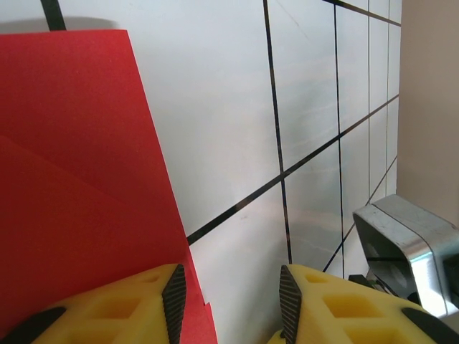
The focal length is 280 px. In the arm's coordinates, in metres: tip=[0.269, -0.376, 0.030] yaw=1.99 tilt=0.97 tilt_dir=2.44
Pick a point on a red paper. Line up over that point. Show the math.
Red paper: at (79, 186)
Going straight down, the gripper lands at: (189, 262)
Gap right in the picture ≈ -0.039 m
Gap up in the picture ≈ 0.033 m
Picture right, in the arm's axes = (cos(yaw), sin(yaw)) = (cos(1.99), sin(1.99)) = (-0.407, 0.913)
Picture up, in the arm's axes = (-sin(yaw), cos(yaw)) = (-0.913, -0.407)
Move = gap right * picture right + gap up * picture up = -0.039 * (-0.407, 0.913) + 0.033 * (-0.913, -0.407) = (-0.014, -0.049) m
Goal = tip + move = (0.269, -0.376) + (-0.014, -0.049) = (0.255, -0.425) m
Length of the move = sqrt((-0.014)^2 + (-0.049)^2) = 0.051 m
Lined up before moving (within 0.02 m)? 0.051 >= 0.02, so no
